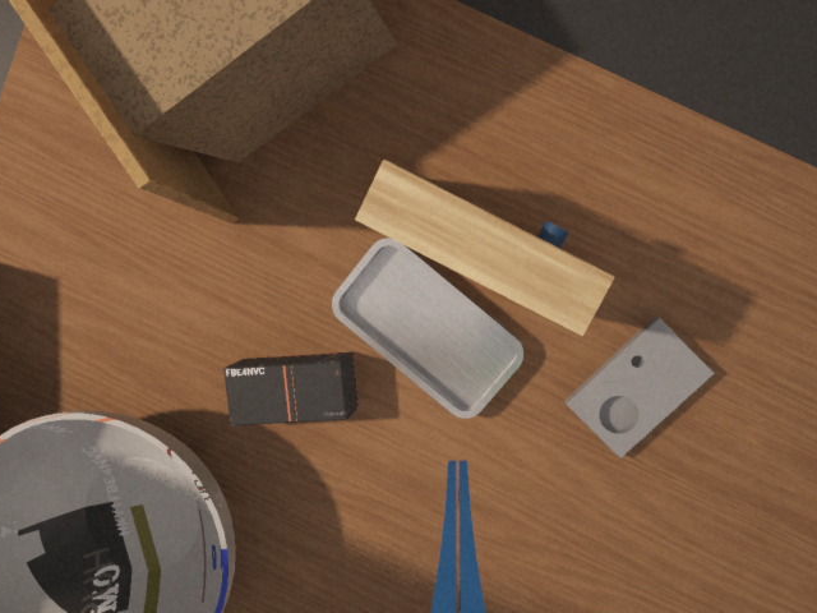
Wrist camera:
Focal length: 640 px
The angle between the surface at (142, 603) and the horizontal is 39°.
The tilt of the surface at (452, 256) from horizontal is 0°.
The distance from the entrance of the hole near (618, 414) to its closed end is 6 millimetres.
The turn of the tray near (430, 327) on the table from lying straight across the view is 39°.
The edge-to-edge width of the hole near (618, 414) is 19 millimetres.
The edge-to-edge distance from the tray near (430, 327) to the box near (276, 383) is 11 millimetres.
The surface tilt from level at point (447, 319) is 0°.
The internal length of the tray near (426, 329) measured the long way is 84 millimetres.
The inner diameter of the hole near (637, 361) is 6 millimetres.
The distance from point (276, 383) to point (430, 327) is 78 millimetres.
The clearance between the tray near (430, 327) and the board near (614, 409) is 30 millimetres.
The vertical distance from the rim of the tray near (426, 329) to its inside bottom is 8 millimetres.
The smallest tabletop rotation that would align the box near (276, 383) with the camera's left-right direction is 5°.
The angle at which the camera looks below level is 78°.
